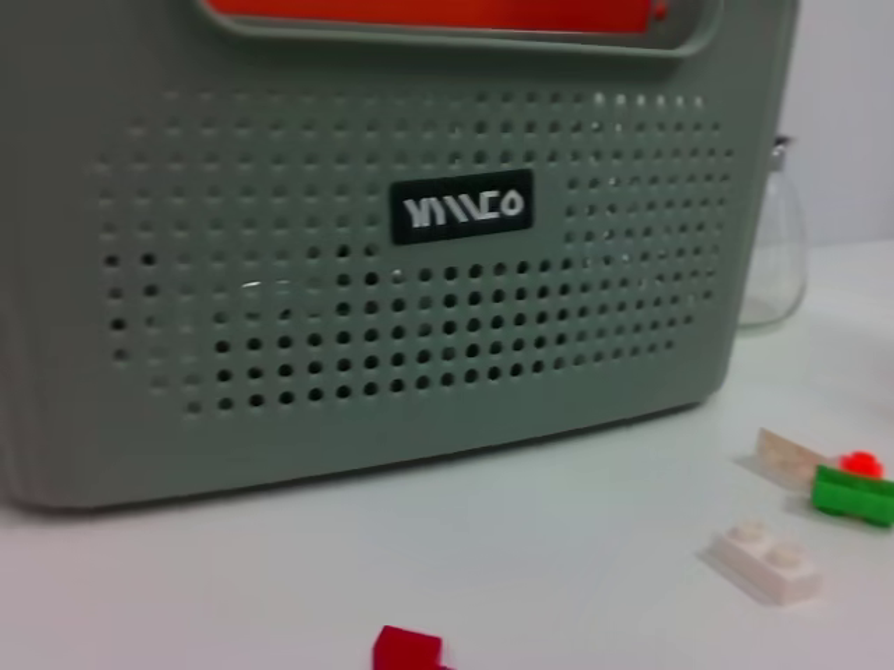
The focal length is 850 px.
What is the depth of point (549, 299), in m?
0.330
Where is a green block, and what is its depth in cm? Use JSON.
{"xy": [848, 494], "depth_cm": 30.8}
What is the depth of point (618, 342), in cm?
35.5
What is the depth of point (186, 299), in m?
0.268
